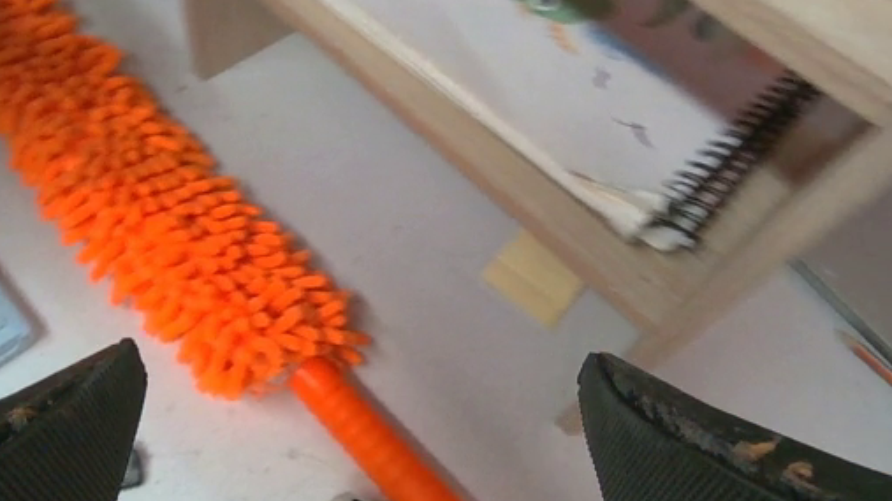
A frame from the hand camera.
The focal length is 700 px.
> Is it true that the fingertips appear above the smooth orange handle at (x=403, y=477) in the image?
Yes.
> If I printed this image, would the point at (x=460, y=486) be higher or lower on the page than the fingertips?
Lower.
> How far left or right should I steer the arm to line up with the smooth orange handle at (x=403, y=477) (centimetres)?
Right by 1.7 cm.
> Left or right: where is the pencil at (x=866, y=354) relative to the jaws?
Right.
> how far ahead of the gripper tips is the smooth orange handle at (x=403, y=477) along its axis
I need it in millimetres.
58 mm.
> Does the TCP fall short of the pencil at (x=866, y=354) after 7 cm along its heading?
Yes.
